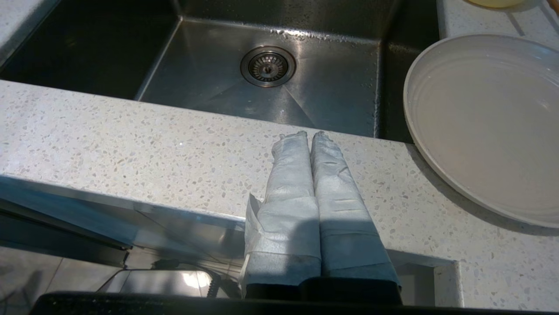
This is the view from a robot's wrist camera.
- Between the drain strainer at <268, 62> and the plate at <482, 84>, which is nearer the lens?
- the plate
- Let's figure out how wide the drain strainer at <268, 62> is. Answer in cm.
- 11.2 cm
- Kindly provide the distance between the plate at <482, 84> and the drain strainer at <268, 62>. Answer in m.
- 0.406 m
